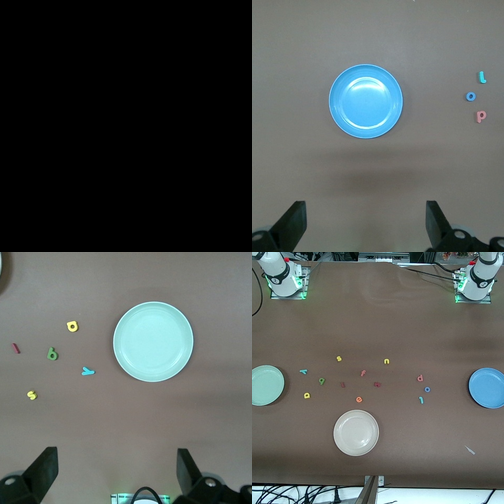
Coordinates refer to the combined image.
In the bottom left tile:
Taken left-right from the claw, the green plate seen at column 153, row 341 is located 6.8cm to the right.
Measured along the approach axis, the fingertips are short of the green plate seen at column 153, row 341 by 37.6cm.
